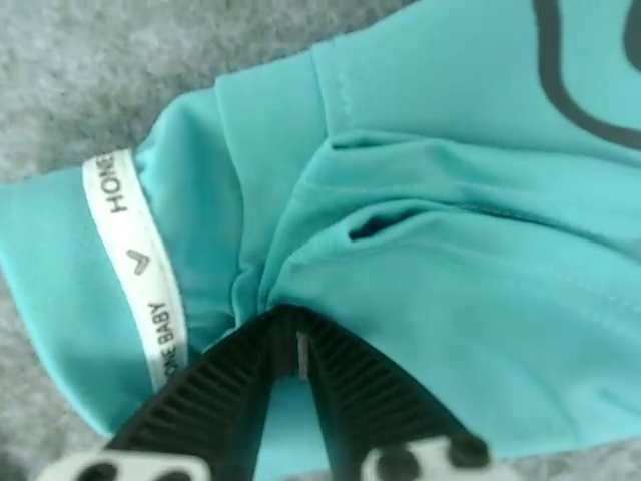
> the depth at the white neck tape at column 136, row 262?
10.2 cm
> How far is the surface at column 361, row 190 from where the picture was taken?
10.6 cm
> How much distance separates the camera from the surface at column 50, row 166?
10.0 cm
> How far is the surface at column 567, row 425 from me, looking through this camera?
12.5 cm
